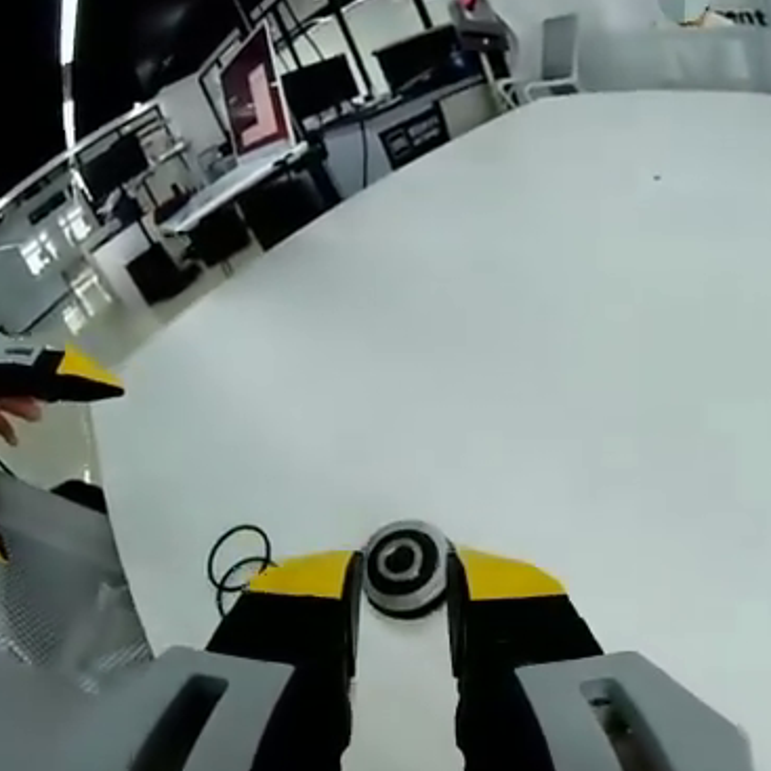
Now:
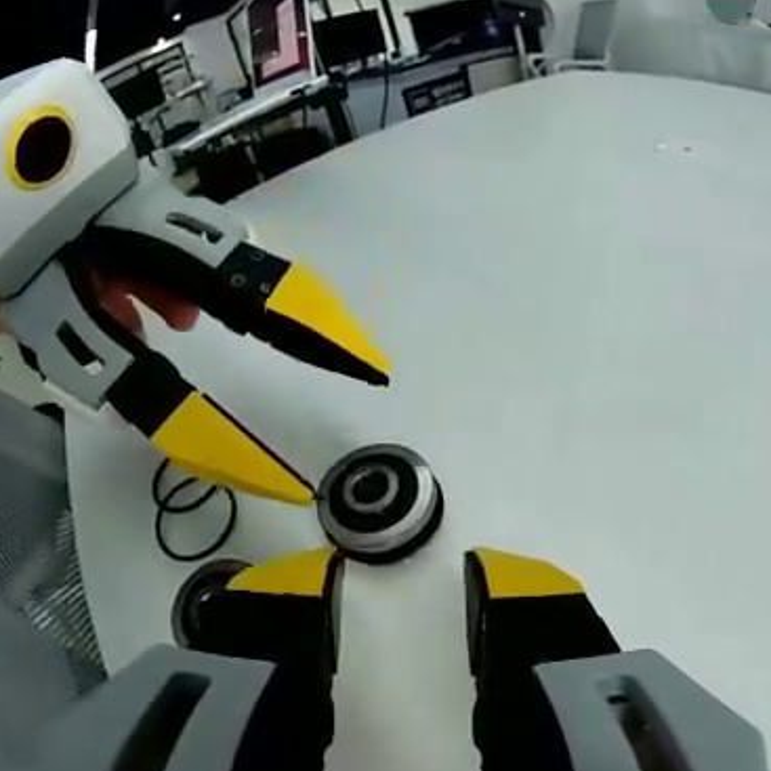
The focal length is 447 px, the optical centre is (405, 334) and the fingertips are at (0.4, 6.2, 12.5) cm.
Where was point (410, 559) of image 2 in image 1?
[436, 612]
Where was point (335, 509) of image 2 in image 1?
[371, 576]
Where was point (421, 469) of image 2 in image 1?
[438, 538]
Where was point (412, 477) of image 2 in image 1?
[432, 546]
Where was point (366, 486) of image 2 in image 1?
[396, 558]
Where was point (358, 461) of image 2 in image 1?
[388, 536]
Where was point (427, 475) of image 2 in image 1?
[443, 541]
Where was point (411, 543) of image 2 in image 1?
[436, 600]
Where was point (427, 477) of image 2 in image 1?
[444, 543]
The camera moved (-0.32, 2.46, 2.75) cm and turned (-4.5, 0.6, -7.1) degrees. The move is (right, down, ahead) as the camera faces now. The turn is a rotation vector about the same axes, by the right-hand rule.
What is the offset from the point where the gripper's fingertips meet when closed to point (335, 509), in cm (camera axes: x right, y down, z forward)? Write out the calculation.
Same point in image 1: (371, 576)
Lens distortion: too large to triangulate
Depth ≈ 14.0 cm
Right of the camera ≈ -2.3 cm
Down from the camera ≈ 5.9 cm
From the fingertips = (right, down, depth) - fingertips = (-2.3, 5.9, 14.0) - (0.4, 6.2, 12.5) = (-2.7, -0.3, 1.5) cm
Between the fingers? maybe
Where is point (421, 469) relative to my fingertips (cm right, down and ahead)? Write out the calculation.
Same point in image 1: (438, 538)
Lens distortion: too large to triangulate
Depth ≈ 14.6 cm
Right of the camera ≈ 0.5 cm
Down from the camera ≈ 4.6 cm
From the fingertips = (right, down, depth) - fingertips = (0.5, 4.6, 14.6) - (0.4, 6.2, 12.5) = (0.1, -1.6, 2.1) cm
Between the fingers? no
